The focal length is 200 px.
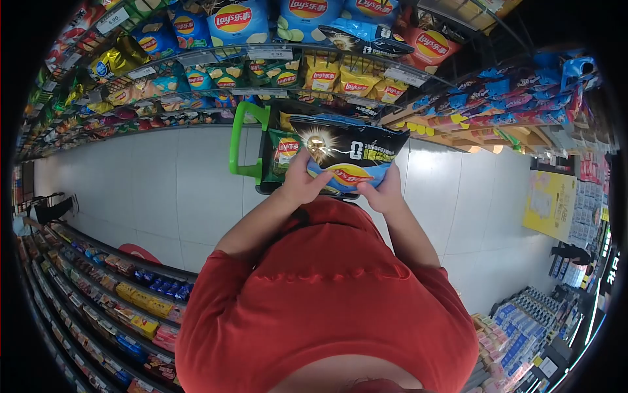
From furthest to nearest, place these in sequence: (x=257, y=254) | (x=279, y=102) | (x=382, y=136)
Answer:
(x=279, y=102), (x=257, y=254), (x=382, y=136)

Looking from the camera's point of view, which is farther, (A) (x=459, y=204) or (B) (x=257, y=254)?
(A) (x=459, y=204)

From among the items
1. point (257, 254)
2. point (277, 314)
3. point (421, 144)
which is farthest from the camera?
point (421, 144)

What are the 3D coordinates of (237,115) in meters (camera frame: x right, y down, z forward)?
(-0.223, -0.233, 0.490)

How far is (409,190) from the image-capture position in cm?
144.4

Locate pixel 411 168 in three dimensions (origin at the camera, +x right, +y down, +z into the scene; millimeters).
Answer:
(711, -240, 1413)

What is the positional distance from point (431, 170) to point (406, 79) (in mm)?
1244

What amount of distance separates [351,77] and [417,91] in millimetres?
246

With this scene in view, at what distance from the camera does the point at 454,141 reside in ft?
4.107

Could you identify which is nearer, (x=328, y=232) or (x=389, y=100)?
(x=328, y=232)

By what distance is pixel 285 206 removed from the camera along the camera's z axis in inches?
14.92

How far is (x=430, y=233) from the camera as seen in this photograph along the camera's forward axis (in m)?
1.521

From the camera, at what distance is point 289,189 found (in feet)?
1.206

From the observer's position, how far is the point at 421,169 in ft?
4.624

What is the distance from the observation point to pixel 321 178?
33.0 centimetres

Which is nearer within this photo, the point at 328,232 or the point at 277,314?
the point at 277,314

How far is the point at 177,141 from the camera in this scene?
48.52 inches

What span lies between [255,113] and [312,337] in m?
0.643

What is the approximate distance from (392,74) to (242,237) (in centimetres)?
47.3

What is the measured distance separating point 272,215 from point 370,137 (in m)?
0.230

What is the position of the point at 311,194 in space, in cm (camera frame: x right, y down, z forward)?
(-1.3, -0.9, 35.8)

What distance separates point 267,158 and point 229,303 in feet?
1.982

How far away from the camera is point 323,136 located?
25.2 cm
